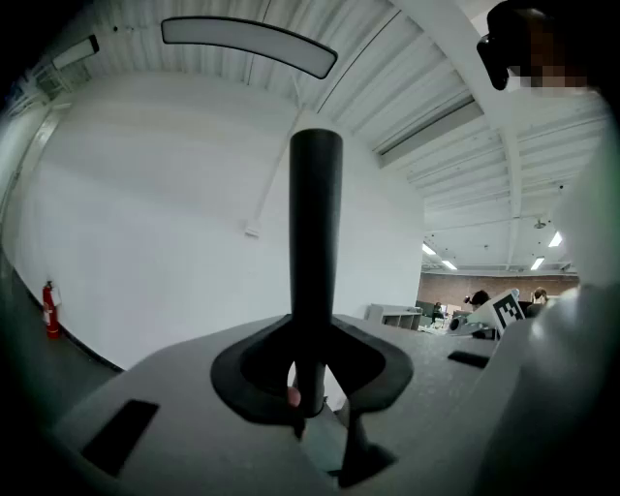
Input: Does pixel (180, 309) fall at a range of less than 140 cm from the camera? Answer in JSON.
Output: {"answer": true}
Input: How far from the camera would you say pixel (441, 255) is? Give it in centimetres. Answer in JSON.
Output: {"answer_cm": 356.1}
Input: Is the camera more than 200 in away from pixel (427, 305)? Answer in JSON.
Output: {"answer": false}
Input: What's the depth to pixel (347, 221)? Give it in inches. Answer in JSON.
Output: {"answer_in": 46.3}
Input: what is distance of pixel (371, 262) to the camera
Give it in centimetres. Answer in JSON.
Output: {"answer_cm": 126.4}
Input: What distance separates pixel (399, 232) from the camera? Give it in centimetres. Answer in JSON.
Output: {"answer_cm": 149.9}
